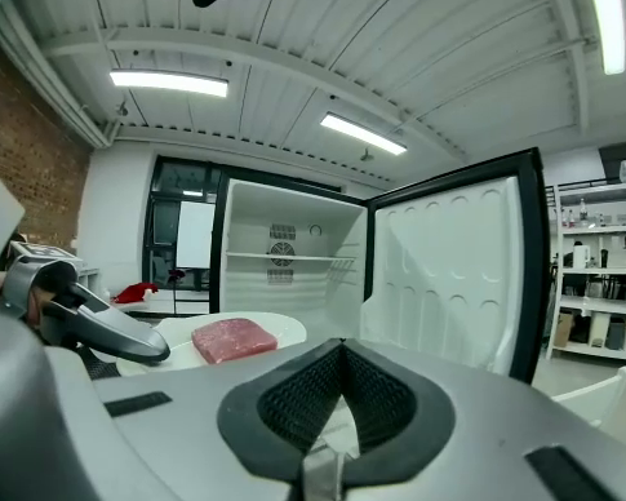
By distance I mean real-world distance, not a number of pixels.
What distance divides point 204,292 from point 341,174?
337.8cm

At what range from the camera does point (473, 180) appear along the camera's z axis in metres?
0.255

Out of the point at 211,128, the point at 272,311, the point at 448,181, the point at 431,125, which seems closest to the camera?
the point at 448,181

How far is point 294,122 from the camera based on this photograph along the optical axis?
99.97 inches

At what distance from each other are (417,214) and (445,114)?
8.563 ft

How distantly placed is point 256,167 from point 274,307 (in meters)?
3.712

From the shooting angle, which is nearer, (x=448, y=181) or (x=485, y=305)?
(x=485, y=305)

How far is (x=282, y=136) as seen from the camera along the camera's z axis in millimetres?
2966

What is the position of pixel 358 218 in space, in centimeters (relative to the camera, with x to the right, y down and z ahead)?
(13.7, -9.8, 58.3)

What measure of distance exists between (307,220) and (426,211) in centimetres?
43.0

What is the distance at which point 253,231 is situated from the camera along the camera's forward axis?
0.629m

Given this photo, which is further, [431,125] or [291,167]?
[291,167]

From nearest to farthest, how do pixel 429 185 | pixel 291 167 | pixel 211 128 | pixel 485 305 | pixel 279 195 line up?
pixel 485 305
pixel 429 185
pixel 279 195
pixel 211 128
pixel 291 167

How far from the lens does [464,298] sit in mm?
268

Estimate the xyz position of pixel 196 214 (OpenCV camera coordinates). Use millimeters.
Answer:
(-1609, -476, 2544)

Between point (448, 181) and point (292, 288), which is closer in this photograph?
point (448, 181)

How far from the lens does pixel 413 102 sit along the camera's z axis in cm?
178.3

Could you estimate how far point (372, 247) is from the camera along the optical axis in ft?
1.690

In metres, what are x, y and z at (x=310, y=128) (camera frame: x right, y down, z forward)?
(-0.083, -1.834, 2.675)

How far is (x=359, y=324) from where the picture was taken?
550mm

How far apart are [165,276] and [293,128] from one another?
3.200 meters

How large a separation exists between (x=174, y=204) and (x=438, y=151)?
451.2 cm

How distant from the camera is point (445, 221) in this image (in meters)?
0.313
